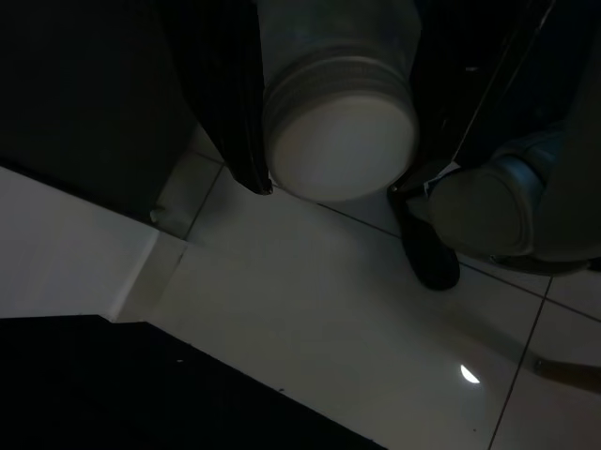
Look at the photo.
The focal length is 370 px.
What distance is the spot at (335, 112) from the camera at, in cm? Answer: approximately 7.1 centimeters
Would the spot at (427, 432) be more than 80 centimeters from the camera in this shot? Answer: no
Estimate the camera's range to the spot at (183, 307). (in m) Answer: approximately 0.624 meters
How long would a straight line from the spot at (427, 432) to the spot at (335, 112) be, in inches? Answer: approximately 23.0 inches
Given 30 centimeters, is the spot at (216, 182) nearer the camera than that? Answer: no
